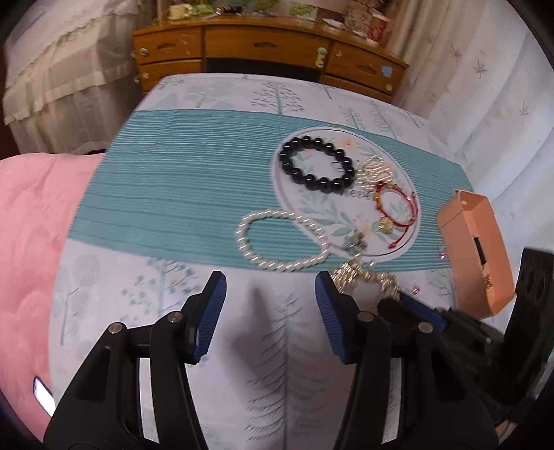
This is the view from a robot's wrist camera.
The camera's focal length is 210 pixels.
- What's the additional depth of point x=381, y=123 compared with point x=271, y=141 (cm)? Roughly is fine. Don't use digits.
- Eight centimetres
- What's the additional depth of point x=310, y=239 compared with point x=171, y=296 (cm)? Roughly is fine. Don't use digits.
- Four centimetres
- What's the additional depth of point x=88, y=208 compared with point x=163, y=331 (cm)? Roughly is fine. Don't use digits.
- Eleven centimetres
- Using depth, how far is point x=310, y=239 from point x=271, y=141 (cm)? Roughly is fine. Don't use digits.
- Fourteen centimetres
